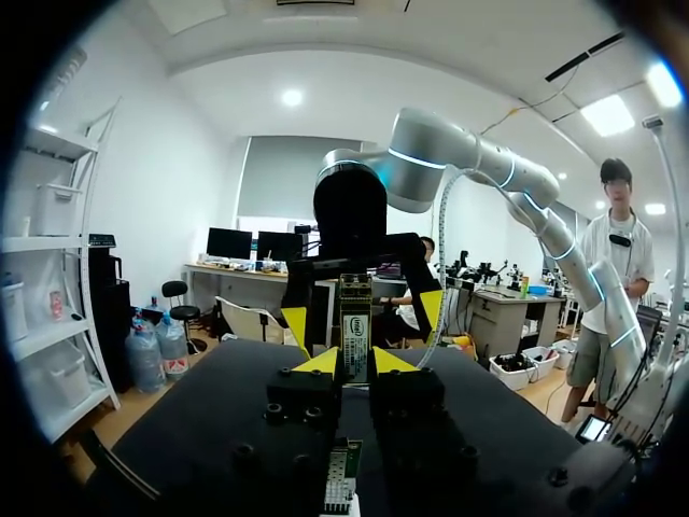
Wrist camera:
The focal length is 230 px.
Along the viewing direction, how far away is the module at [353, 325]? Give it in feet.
0.4
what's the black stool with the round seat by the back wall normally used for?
it's normally used for sitting on.
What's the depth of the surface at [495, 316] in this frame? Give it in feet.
5.2
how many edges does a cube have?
a cube has twelve edges.
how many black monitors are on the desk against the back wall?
there are two black monitors on that desk.
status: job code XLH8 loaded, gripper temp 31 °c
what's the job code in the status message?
the job code is XLH8.
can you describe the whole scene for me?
it's a bright white-walled lab or workshop seen through a wide, rounded lens, with a dark work surface up front and a gripper holding a small labelled part. a white robot arm with glowing blue rings stretches across the right side, and a person in a light shirt stands near it. there are shelves on the left and desks with equipment in the background.
